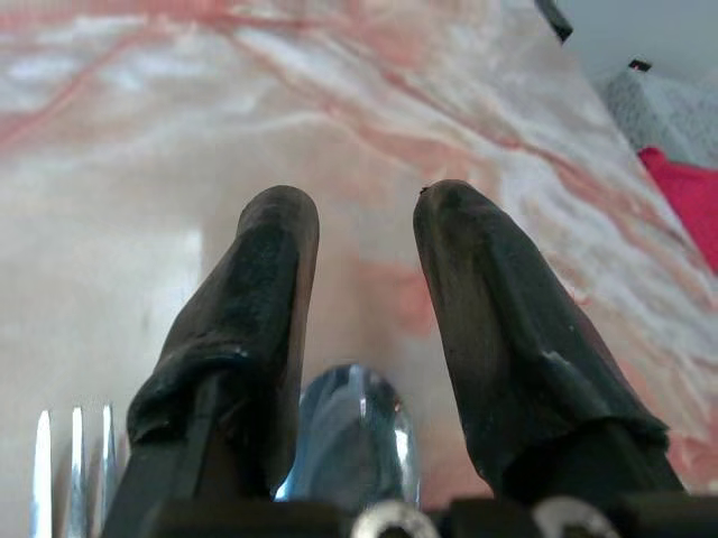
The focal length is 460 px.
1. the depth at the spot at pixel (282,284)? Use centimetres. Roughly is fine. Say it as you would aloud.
seven centimetres
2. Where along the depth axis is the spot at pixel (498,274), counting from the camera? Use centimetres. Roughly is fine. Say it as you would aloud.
seven centimetres
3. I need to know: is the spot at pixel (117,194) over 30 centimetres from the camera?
no
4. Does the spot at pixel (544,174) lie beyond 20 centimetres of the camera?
yes
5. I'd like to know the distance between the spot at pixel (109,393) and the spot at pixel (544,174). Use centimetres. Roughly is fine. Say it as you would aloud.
twenty-two centimetres
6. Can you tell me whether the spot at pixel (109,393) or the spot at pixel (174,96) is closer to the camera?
the spot at pixel (109,393)
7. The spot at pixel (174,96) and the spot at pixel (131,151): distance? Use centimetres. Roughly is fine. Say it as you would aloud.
four centimetres
